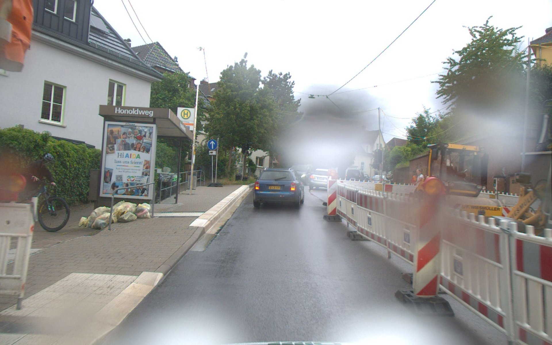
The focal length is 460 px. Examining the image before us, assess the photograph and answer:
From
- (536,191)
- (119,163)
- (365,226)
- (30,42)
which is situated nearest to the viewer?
(30,42)

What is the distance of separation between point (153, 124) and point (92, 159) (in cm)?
580

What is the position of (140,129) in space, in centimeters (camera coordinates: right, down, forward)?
(-363, -100, 1201)

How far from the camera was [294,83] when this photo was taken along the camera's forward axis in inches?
2635

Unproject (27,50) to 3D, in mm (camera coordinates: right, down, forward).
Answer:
(-2645, -1185, 4849)

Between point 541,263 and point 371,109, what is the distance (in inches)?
1254

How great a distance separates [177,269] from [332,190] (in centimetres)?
776

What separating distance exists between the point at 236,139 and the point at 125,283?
26.5 metres

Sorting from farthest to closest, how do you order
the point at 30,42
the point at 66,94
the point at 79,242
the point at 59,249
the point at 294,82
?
1. the point at 294,82
2. the point at 66,94
3. the point at 79,242
4. the point at 59,249
5. the point at 30,42

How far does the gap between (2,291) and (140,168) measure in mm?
7496

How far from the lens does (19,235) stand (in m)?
4.85

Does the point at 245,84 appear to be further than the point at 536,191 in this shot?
Yes

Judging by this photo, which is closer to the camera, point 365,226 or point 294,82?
point 365,226

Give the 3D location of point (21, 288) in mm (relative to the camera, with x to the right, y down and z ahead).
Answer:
(-2611, 1136, 4672)

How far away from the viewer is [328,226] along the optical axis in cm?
1232

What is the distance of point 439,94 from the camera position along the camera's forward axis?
43421 millimetres

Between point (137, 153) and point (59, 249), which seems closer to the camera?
point (59, 249)

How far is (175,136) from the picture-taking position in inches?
626

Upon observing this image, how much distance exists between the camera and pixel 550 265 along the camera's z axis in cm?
350

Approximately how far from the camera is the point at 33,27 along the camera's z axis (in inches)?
195

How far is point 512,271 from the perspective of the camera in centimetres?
454

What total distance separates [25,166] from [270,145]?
32698 mm

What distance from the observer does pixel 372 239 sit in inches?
368
